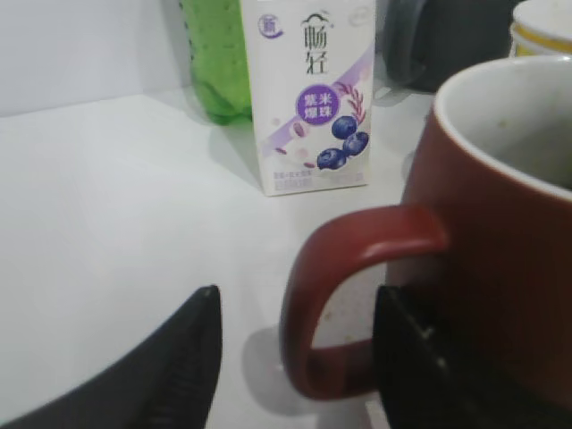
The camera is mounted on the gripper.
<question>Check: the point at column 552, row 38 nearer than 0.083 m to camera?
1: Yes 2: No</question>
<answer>2: No</answer>
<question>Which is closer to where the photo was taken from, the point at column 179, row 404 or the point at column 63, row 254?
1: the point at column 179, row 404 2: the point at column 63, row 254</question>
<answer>1: the point at column 179, row 404</answer>
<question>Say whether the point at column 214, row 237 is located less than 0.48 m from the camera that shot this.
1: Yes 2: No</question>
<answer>1: Yes</answer>
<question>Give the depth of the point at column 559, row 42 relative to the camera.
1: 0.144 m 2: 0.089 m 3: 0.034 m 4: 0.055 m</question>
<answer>1: 0.144 m</answer>
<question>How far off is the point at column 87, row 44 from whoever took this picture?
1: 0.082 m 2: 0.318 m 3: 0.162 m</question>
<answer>2: 0.318 m</answer>
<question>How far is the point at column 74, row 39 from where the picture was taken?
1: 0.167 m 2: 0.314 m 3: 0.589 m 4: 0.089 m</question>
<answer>2: 0.314 m</answer>
